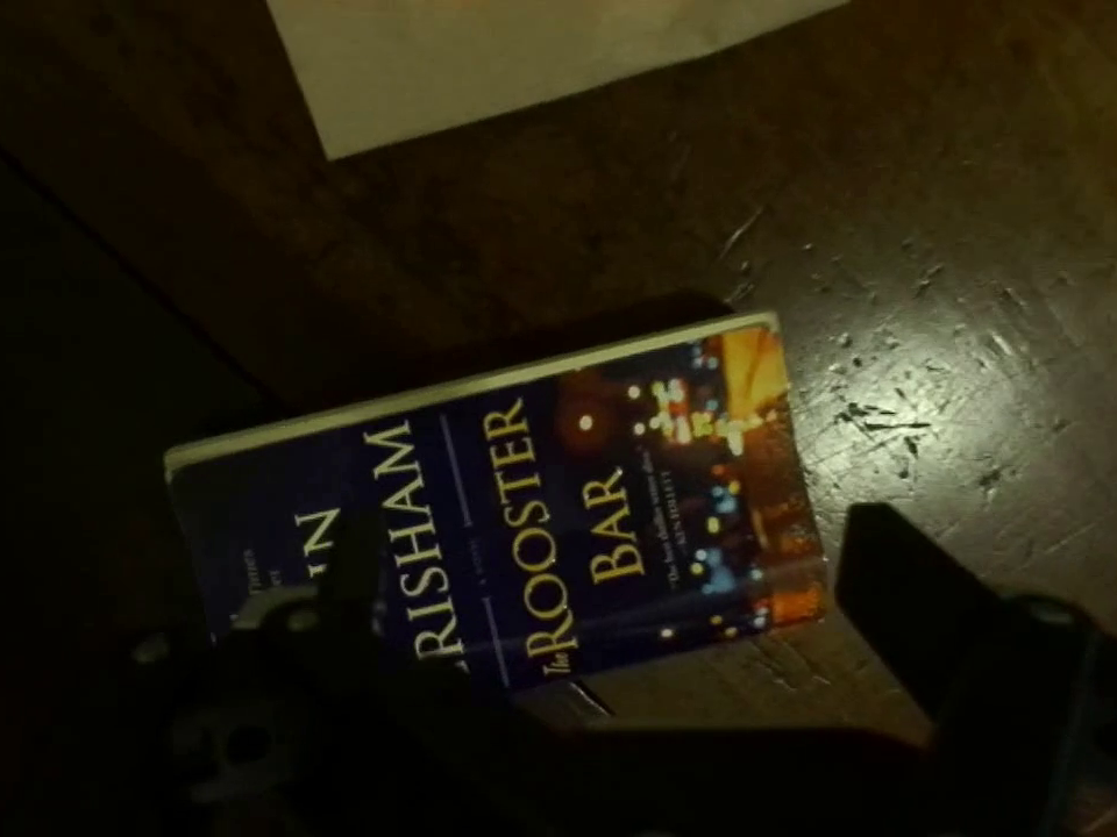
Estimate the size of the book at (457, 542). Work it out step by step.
True size ≈ 18.8 cm
Edge pixels: (204, 603), (798, 462)
Size in pixels = √((798 − 204)² + (603 − 462)²) = 611 px
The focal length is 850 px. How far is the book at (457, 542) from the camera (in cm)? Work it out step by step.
Depth = focal length × true size / size in pixels = 850 × 18.8 / 611 = 26.2 cm
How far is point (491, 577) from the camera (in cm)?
26.4
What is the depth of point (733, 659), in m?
0.30
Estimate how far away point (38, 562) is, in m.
0.29
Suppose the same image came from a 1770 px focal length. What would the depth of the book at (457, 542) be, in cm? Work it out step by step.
Depth = focal length × true size / size in pixels = 1770 × 18.8 / 611 = 54.5 cm
